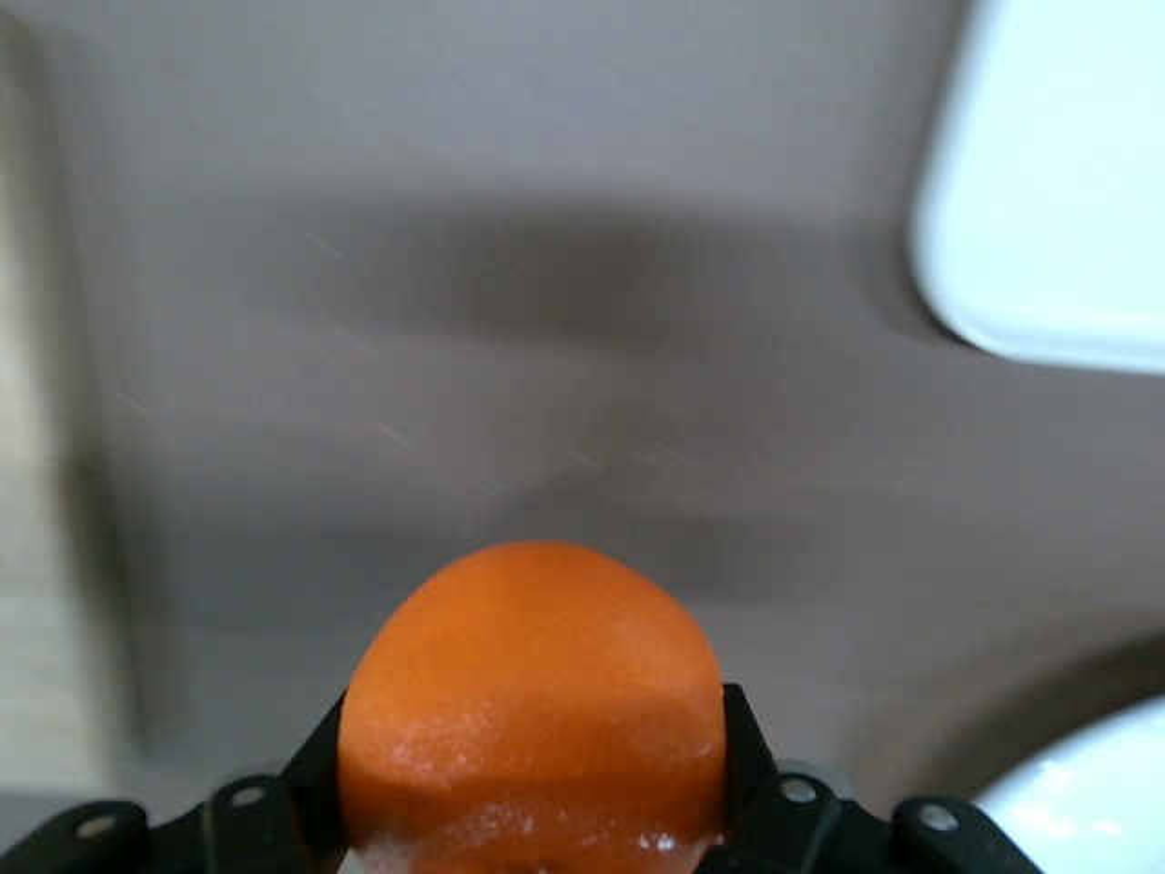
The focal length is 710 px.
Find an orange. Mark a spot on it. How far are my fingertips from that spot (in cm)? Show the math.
Where the fingertips would meet: pixel (544, 711), depth ≈ 16.4 cm
Orange: pixel (532, 723), depth ≈ 11.2 cm
Forward = object depth − fingertip depth = 11.2 − 16.4 = -5.2 cm
Right of the fingertips ≈ 0.1 cm
Down from the fingertips ≈ -1.8 cm
Distance = √(forward² + right² + down²) = √((-5.2)² + 0.1² + (-1.8)²) = 5.5 cm
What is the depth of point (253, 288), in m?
0.18
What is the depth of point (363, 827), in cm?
11.5
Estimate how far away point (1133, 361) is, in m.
0.20
